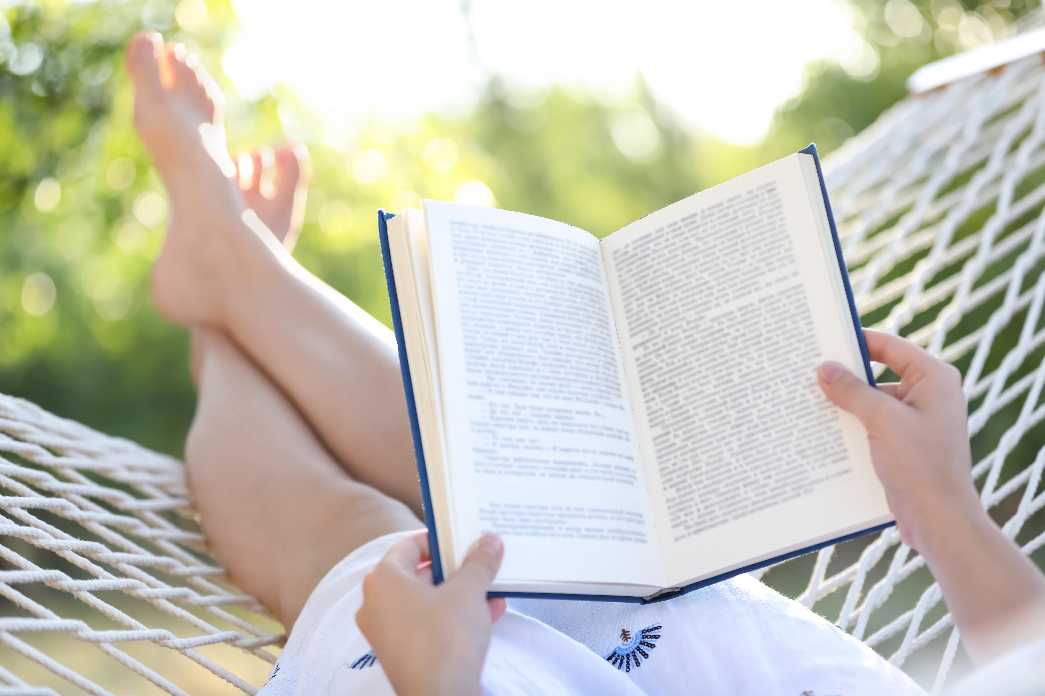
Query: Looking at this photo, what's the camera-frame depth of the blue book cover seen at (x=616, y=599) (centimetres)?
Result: Approx. 60.8 cm
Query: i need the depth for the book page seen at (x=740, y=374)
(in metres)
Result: Approx. 0.611 m
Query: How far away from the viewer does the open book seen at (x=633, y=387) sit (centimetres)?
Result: Approx. 63.5 cm
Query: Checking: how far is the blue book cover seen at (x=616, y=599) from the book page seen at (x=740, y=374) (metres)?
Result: Approx. 0.138 m
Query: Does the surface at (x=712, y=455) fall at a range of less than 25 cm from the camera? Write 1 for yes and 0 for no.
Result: 0
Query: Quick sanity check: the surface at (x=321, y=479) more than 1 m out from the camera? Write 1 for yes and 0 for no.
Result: 0
